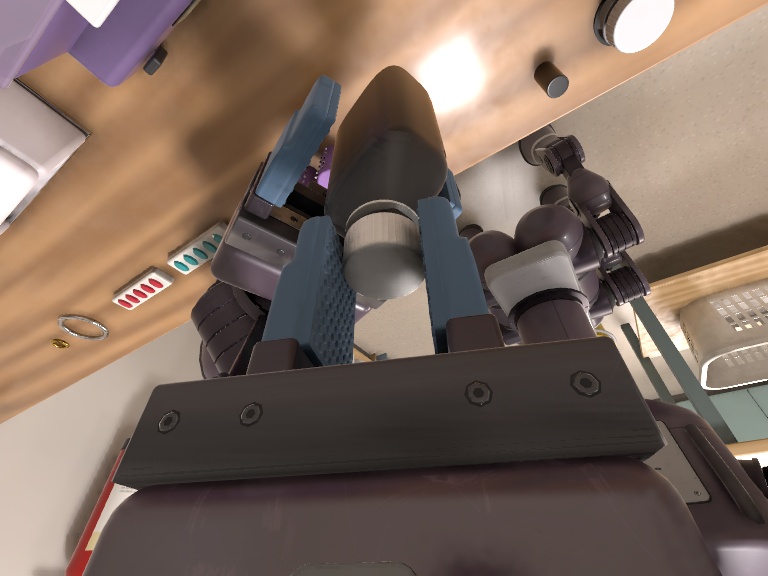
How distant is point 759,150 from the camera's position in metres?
1.201

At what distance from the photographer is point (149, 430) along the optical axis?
69 mm

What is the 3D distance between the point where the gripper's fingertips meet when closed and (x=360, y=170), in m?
0.035

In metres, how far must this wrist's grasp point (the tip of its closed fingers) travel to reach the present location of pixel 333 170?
0.065

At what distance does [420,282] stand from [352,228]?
0.032 m

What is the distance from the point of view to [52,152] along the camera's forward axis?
29.8 centimetres

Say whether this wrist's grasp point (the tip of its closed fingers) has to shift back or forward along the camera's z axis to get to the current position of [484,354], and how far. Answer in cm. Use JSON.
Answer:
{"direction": "back", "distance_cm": 6.5}

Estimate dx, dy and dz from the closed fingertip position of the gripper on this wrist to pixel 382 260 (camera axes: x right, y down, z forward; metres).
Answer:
(0.000, 0.006, -0.012)

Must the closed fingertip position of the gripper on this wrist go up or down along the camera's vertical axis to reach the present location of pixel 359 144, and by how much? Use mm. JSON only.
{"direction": "up", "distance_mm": 48}

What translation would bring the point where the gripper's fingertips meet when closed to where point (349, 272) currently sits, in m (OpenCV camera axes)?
(-0.012, 0.010, -0.008)

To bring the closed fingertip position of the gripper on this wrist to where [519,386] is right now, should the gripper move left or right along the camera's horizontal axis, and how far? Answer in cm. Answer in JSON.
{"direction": "right", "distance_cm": 2.4}

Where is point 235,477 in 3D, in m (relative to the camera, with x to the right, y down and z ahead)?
(-0.026, 0.034, 0.062)

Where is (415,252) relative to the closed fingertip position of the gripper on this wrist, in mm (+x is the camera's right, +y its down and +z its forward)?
(11, 3, -14)

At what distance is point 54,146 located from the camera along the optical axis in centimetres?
30.1

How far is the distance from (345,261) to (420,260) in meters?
0.026

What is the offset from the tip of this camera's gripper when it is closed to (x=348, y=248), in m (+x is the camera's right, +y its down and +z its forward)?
(-0.012, 0.001, -0.010)

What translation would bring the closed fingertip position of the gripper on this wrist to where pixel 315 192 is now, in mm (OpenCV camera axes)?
(-42, -43, 80)

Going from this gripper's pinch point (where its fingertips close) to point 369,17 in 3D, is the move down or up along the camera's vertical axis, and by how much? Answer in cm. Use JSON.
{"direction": "up", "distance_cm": 19.7}

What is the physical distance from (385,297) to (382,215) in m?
0.032

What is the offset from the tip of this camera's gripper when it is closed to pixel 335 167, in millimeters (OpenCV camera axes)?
(-24, -44, 40)
